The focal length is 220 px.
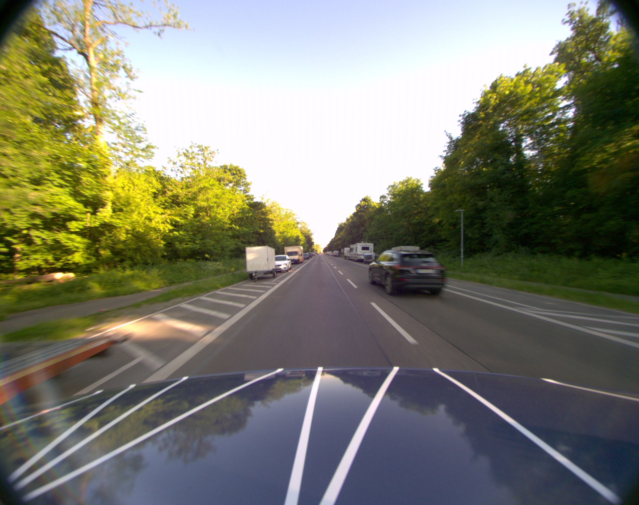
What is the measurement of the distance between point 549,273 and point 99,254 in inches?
1027

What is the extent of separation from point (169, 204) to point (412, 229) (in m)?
34.9

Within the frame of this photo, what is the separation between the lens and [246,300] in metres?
8.38

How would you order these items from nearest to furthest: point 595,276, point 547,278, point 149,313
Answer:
1. point 149,313
2. point 595,276
3. point 547,278

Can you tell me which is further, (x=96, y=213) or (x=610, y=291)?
(x=96, y=213)

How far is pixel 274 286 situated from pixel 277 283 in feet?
4.29

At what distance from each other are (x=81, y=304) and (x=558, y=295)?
18.0 meters

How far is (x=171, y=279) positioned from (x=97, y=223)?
5.51 meters

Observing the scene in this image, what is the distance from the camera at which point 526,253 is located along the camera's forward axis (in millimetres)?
17866

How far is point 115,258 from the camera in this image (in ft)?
47.7

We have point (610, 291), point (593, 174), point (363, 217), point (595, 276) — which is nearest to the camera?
point (610, 291)

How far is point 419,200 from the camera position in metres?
37.9

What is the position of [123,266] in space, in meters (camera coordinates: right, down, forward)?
(-12.91, 0.77, 14.68)

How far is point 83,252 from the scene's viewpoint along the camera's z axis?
14.0 meters

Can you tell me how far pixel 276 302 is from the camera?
304 inches

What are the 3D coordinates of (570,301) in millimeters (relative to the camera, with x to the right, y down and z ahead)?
(8372, 1561, 7523)

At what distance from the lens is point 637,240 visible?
1377 cm

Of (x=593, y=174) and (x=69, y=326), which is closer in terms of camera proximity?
(x=69, y=326)

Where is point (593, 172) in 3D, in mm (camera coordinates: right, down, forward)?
(18269, -5505, 15053)

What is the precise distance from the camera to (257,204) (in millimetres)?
39134

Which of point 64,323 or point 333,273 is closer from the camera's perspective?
point 64,323

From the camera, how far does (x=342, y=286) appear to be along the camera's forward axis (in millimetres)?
10862

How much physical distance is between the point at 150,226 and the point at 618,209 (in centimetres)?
3108
